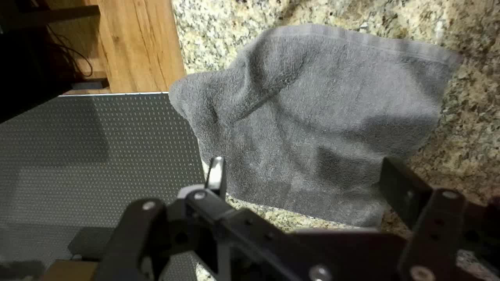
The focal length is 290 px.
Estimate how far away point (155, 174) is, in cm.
159.4
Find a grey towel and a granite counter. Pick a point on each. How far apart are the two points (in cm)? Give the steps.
Grey towel: pixel (324, 98), depth ≈ 37.2 cm
Granite counter: pixel (468, 128), depth ≈ 40.6 cm
Gap across the image ≈ 21.7 cm
Depth gap = 40.6 - 37.2 = 3.4 cm
Distance = √(gap across the image² + depth gap²) = √(21.7² + 3.4²) = 22.0 cm
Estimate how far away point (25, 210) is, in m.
1.88
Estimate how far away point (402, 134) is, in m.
0.39
